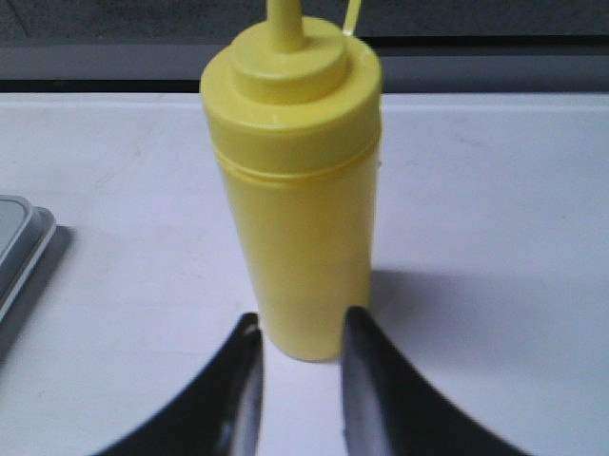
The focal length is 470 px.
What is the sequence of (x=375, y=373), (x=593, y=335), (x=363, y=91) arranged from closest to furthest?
(x=375, y=373) → (x=363, y=91) → (x=593, y=335)

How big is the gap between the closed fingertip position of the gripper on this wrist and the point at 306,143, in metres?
0.061

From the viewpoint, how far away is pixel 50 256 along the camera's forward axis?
1.069 ft

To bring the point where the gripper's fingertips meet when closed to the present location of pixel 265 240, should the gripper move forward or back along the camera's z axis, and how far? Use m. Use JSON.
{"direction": "forward", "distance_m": 0.066}

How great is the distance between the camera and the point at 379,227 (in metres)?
0.320

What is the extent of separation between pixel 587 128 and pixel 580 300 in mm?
161

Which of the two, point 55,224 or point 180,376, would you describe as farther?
point 55,224

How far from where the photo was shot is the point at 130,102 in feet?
1.458

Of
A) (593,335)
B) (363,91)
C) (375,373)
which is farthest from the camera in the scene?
(593,335)

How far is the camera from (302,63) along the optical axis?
0.142m

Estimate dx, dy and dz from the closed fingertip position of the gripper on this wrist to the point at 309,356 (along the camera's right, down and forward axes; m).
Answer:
(0.002, 0.045, 0.140)

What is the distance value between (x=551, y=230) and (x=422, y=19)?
181 mm

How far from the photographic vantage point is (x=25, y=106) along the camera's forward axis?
0.451 metres

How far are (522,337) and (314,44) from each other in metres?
0.203

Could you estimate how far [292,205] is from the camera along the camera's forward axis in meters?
0.162

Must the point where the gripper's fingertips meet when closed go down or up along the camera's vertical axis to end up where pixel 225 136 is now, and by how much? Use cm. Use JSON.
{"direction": "up", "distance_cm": 5.8}

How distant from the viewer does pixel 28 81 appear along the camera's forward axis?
474mm

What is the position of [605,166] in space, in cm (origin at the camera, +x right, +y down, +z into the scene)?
(21.8, -3.6, 33.8)

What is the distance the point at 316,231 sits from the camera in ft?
0.571

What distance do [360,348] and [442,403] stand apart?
2.2 cm

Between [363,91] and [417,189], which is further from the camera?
[417,189]

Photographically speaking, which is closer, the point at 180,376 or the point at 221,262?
the point at 180,376

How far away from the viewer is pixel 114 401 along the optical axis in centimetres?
9.0

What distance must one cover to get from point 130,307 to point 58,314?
4.5 cm

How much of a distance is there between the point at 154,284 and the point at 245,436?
0.236 metres

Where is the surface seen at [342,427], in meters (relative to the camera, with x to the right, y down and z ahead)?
(0.021, 0.107, 0.239)

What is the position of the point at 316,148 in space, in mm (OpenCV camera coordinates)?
(5, -21, 145)
